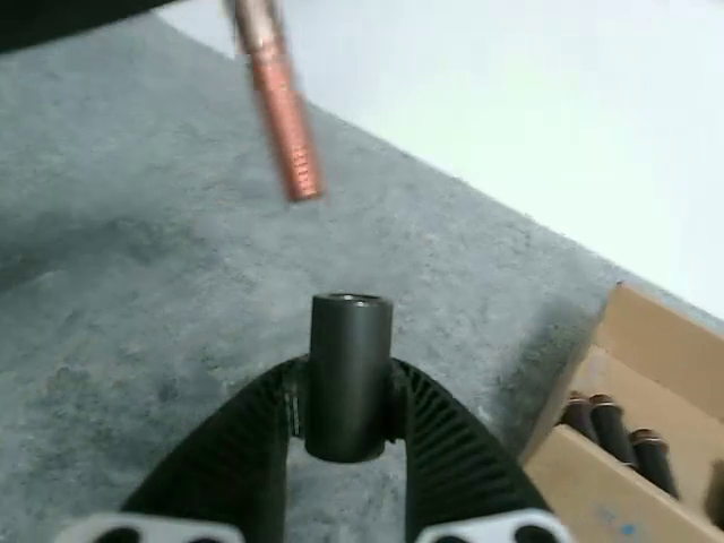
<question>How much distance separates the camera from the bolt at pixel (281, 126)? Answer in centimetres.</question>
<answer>Looks like 9.7 cm.</answer>
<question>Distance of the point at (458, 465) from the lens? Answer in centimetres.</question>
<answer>9.0 cm.</answer>
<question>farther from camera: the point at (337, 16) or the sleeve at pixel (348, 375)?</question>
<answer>The point at (337, 16) is further away.</answer>
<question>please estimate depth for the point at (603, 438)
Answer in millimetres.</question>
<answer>Roughly 259 mm.</answer>
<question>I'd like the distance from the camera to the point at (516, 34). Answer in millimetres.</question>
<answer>Maybe 415 mm.</answer>
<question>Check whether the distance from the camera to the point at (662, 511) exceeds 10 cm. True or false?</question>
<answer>True</answer>
